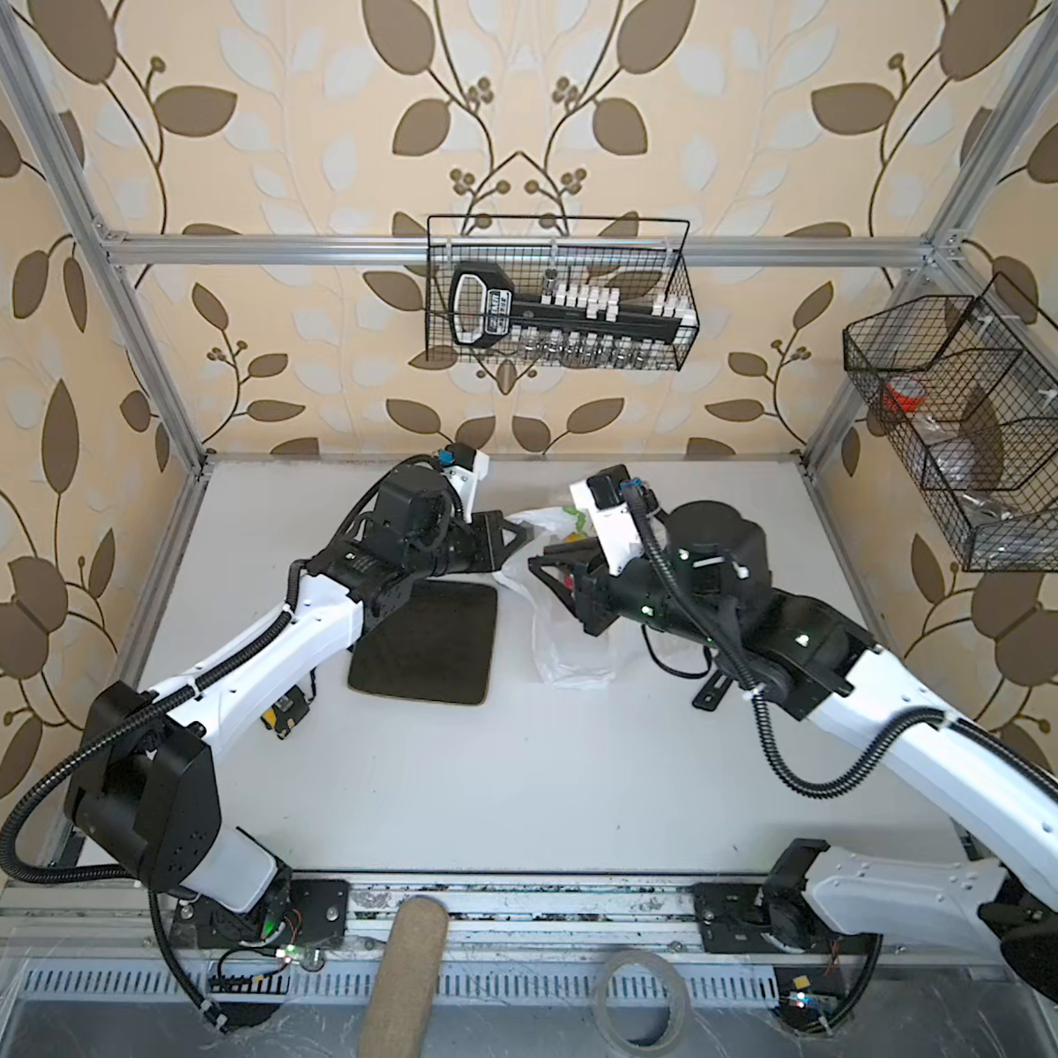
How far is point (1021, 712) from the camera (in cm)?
80.6
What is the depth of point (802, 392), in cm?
113.9
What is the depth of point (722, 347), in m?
1.073
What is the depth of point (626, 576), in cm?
57.8
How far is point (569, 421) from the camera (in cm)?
120.9
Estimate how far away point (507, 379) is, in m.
1.134
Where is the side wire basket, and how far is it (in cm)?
(1032, 461), 73.8 cm
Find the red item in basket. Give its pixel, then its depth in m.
(903, 393), 0.895 m
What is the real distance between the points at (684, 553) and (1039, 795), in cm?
26.3
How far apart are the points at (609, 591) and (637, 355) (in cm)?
44.0
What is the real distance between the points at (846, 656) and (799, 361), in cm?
78.7
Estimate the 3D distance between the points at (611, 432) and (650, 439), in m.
0.079
